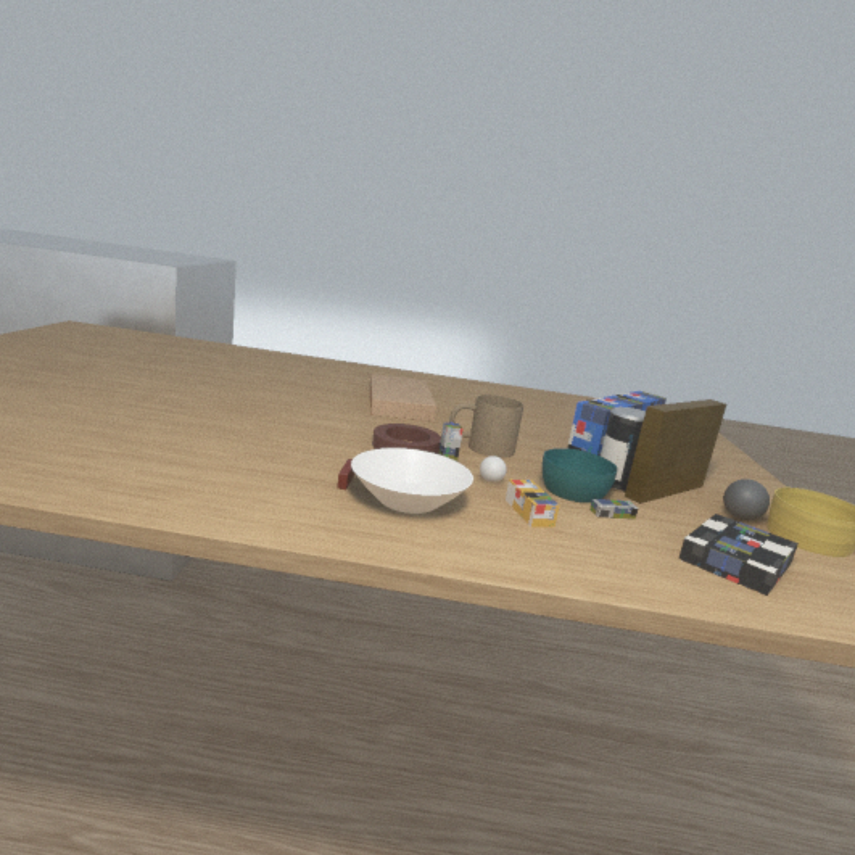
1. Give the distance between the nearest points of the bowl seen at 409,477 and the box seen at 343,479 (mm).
17 millimetres
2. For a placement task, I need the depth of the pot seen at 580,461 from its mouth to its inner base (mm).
46 millimetres
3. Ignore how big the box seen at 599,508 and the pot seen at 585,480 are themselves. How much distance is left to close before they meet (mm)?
14 millimetres
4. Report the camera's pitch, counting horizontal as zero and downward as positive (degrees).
17 degrees
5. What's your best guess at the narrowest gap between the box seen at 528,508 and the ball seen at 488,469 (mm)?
47 millimetres
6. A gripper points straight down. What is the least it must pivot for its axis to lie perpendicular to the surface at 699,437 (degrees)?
90 degrees
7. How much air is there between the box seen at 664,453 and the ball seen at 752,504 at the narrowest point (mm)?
67 millimetres
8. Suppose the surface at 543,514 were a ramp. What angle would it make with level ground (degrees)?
89 degrees
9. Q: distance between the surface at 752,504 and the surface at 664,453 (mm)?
139 millimetres
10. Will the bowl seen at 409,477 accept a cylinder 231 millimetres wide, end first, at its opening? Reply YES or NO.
NO
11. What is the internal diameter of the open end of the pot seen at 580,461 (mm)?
106 millimetres
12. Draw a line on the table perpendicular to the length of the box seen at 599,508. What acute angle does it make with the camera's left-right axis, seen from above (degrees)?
77 degrees
